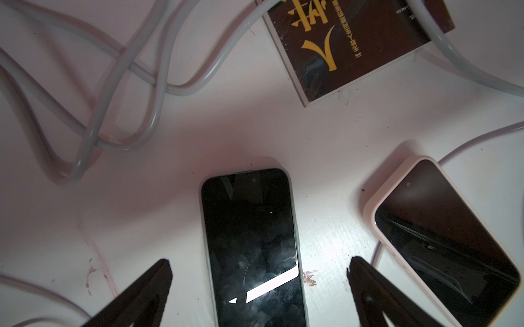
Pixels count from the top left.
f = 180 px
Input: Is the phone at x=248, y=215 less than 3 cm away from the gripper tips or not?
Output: no
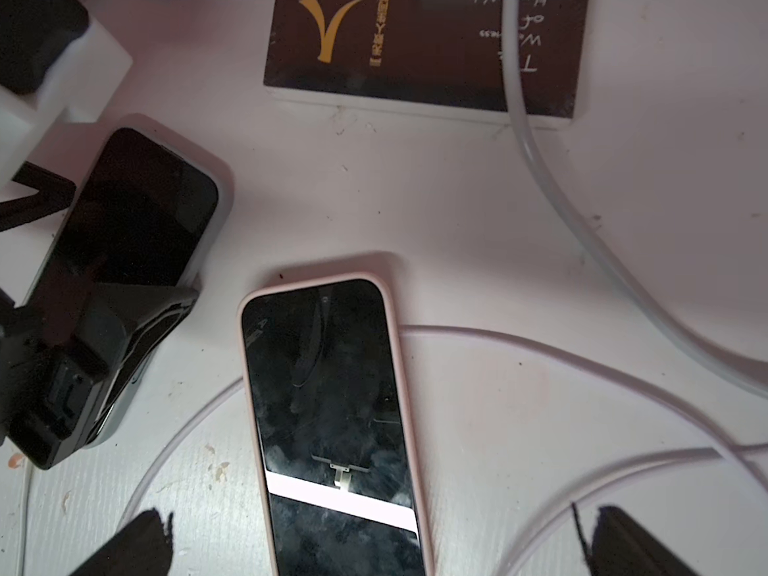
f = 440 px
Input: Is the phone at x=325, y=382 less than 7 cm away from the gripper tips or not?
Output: no
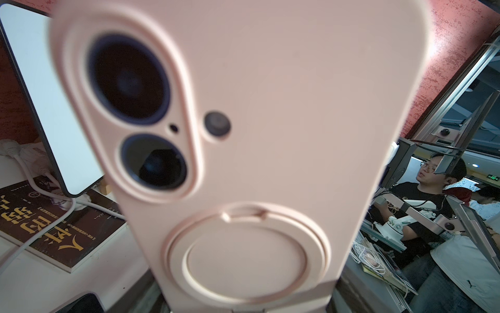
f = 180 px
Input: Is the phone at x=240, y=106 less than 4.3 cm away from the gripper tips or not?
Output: no
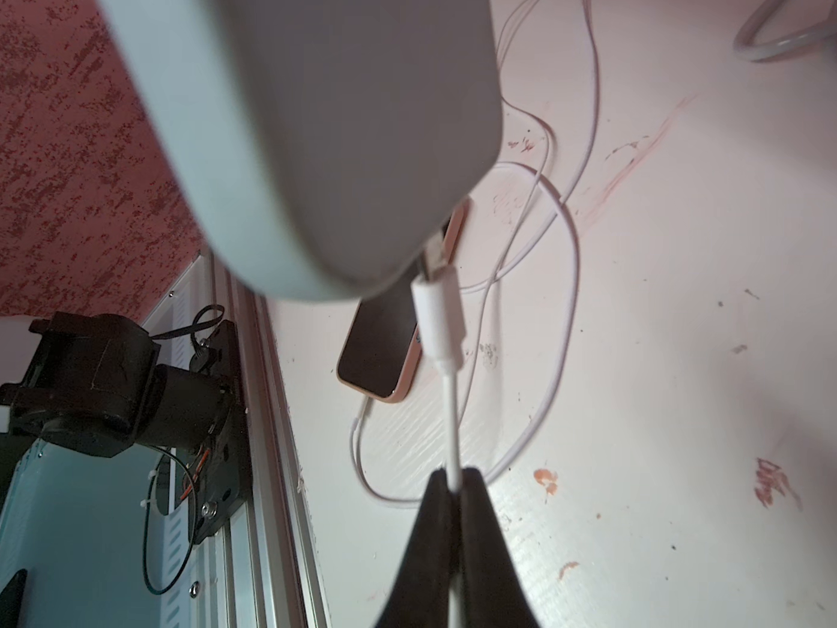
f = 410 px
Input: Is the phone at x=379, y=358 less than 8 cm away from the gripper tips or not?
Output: no
